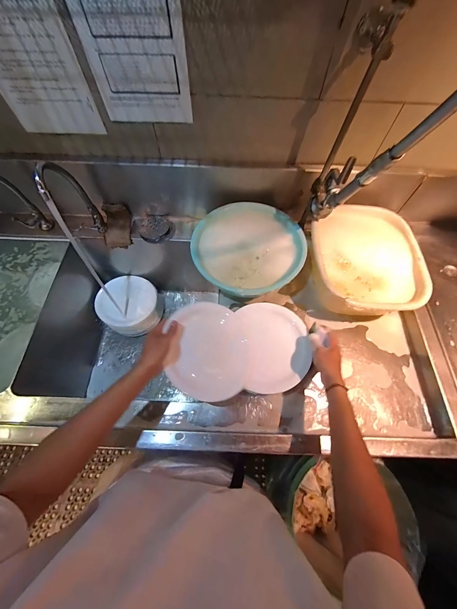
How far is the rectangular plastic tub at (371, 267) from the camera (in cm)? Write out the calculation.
Endpoints: (311, 273), (429, 273)
Actual span ≈ 34.6 cm
Apparent span = 429 - 311 = 118 px
Focal length ≈ 240 px
Depth = focal length * actual span / apparent span = 240 * 34.6 / 118 = 70.4 cm
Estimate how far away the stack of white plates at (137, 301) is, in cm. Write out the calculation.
Endpoints: (94, 306), (163, 306)
Actual span ≈ 29.0 cm
Apparent span = 163 - 94 = 69 px
Depth = focal length * actual span / apparent span = 240 * 29.0 / 69 = 100.9 cm
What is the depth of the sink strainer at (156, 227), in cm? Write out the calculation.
Endpoints: (138, 229), (174, 229)
Actual span ≈ 12.7 cm
Apparent span = 174 - 138 = 36 px
Depth = focal length * actual span / apparent span = 240 * 12.7 / 36 = 84.7 cm
